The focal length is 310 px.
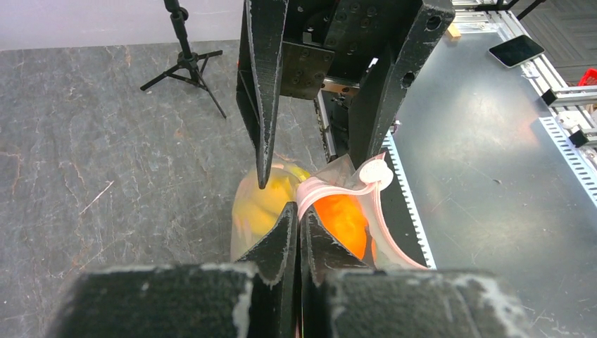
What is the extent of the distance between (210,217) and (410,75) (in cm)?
39.8

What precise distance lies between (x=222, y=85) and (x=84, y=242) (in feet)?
1.219

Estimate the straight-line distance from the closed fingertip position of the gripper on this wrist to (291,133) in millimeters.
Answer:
441

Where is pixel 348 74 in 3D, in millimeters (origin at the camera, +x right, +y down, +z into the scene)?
(32, -67, 212)

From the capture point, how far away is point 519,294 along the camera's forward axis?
46.2cm

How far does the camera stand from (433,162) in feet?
1.871

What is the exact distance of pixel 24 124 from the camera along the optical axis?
1.803 feet

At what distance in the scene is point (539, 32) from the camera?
7.383ft

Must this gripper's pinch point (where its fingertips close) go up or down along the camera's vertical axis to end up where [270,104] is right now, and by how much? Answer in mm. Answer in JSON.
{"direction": "up", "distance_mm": 55}

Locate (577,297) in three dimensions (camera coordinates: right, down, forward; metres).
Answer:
(0.424, 0.197, 0.466)

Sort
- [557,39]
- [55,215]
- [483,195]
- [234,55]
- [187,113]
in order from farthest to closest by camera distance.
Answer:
1. [557,39]
2. [234,55]
3. [187,113]
4. [483,195]
5. [55,215]

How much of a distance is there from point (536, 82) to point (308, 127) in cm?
55.6

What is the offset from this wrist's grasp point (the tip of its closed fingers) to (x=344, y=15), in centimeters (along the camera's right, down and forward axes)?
(2.5, -10.6, 2.2)

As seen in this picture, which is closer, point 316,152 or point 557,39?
point 316,152

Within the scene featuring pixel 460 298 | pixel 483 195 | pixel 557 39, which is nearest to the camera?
pixel 460 298

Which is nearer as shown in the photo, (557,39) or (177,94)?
(177,94)

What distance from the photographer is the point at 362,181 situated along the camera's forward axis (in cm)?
15.1

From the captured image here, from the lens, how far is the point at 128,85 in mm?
610

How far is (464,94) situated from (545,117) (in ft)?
0.573

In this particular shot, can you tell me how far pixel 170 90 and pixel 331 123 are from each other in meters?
0.332

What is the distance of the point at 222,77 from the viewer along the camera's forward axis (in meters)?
0.639

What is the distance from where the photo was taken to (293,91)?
0.736 ft

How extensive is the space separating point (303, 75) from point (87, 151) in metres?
0.499

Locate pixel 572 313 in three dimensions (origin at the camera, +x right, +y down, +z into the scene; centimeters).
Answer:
(40.5, 21.5, 45.4)

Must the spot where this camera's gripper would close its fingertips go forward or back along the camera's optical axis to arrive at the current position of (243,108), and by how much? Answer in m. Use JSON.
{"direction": "forward", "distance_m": 0.066}

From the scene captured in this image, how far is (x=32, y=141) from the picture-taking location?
0.533 meters

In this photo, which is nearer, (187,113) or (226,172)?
(226,172)
